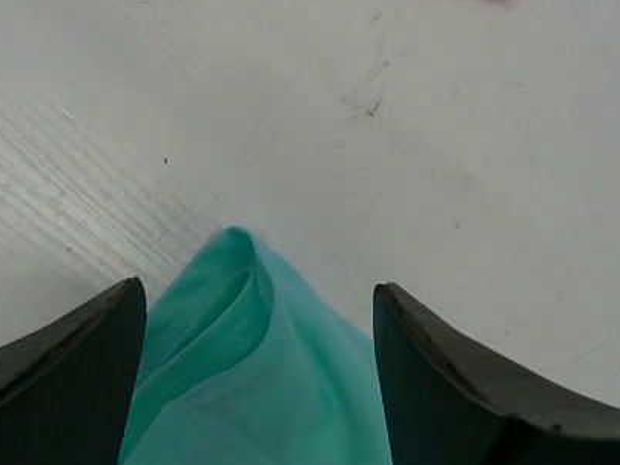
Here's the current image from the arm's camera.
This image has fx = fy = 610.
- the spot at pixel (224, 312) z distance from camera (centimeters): 23
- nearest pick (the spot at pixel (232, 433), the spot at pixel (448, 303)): spot at pixel (232, 433)
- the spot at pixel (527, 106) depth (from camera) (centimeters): 31
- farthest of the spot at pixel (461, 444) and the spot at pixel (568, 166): spot at pixel (568, 166)
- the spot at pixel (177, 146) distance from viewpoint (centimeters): 23
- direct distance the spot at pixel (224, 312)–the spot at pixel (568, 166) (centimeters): 20
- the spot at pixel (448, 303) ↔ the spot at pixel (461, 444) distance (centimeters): 21
